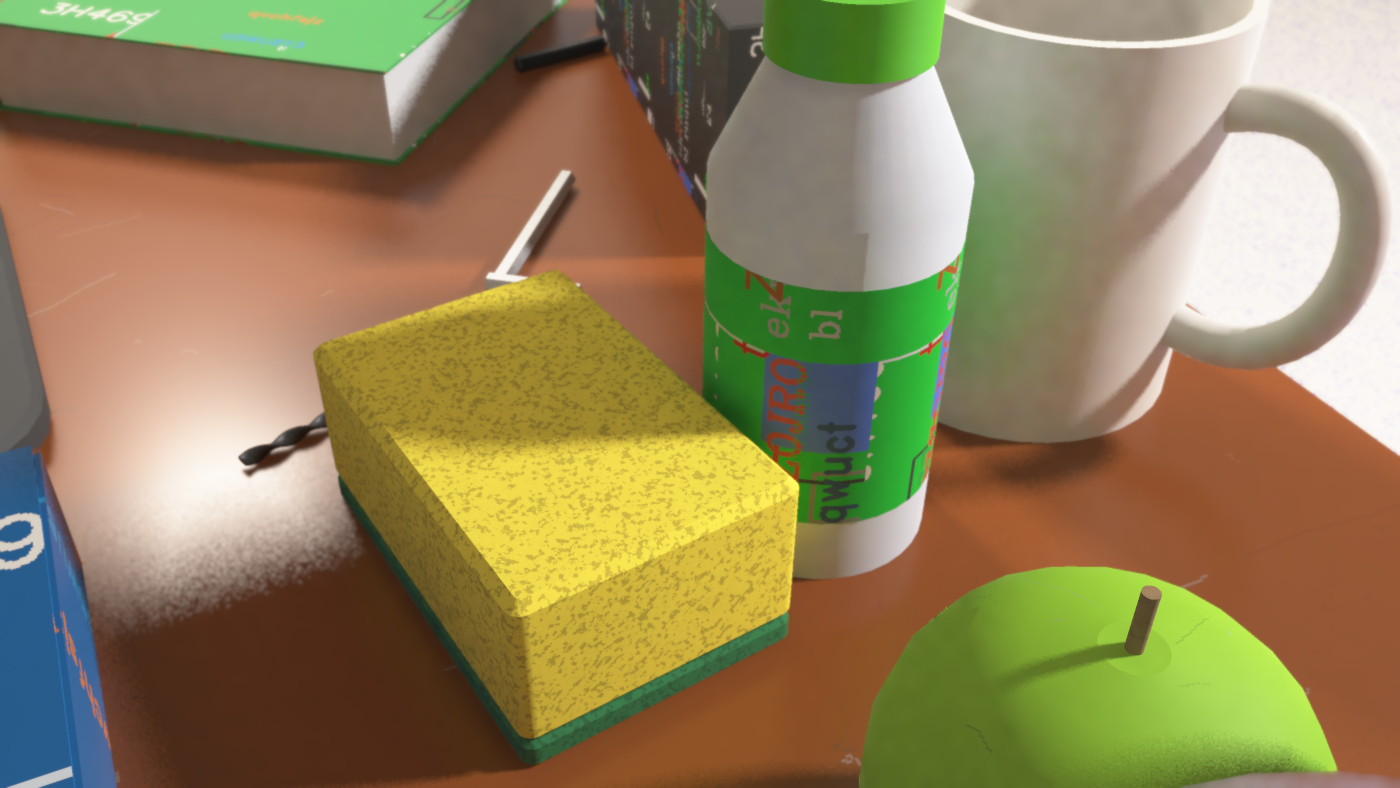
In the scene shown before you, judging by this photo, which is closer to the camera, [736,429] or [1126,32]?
[736,429]

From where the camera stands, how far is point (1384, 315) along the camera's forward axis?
1649 mm

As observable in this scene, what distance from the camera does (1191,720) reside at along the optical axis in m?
0.159

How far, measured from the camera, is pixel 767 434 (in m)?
0.242

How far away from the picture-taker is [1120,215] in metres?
0.263

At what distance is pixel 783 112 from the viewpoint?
0.701 ft

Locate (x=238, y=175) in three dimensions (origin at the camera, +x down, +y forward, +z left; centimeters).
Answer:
(-6.8, 39.9, 14.3)

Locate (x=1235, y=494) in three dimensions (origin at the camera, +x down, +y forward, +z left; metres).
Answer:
(0.022, 0.284, -0.118)

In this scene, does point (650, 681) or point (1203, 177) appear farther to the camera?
point (1203, 177)

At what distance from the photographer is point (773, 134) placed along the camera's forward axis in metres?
0.215

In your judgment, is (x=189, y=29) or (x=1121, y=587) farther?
(x=189, y=29)

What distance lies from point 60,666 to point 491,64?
0.313 metres

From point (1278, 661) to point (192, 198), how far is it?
1.072ft

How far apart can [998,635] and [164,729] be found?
0.487 feet

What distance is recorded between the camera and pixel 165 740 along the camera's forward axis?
226 mm

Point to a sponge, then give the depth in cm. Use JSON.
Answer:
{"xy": [558, 506], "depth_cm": 21.8}

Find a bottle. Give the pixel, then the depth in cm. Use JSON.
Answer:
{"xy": [838, 268], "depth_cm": 21.7}

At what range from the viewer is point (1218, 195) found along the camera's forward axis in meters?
1.909

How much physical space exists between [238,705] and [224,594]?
30 mm
